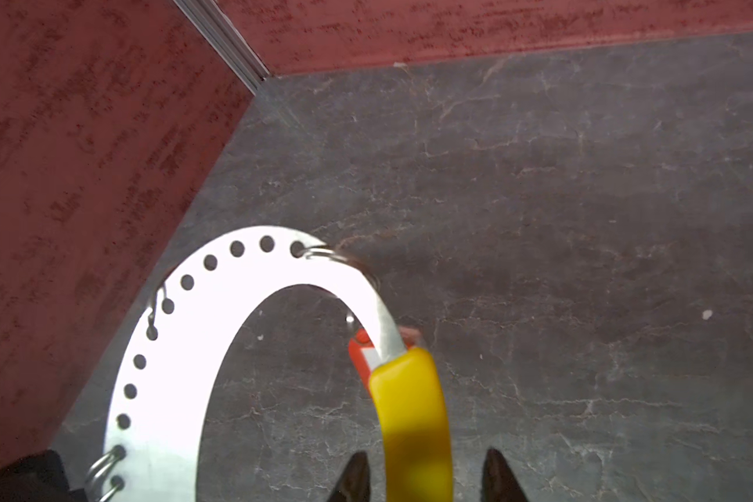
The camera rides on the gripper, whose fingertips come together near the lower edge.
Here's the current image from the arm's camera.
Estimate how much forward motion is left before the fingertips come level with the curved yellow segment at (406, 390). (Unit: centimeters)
1.1 cm
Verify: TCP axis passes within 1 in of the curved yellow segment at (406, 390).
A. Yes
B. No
A.
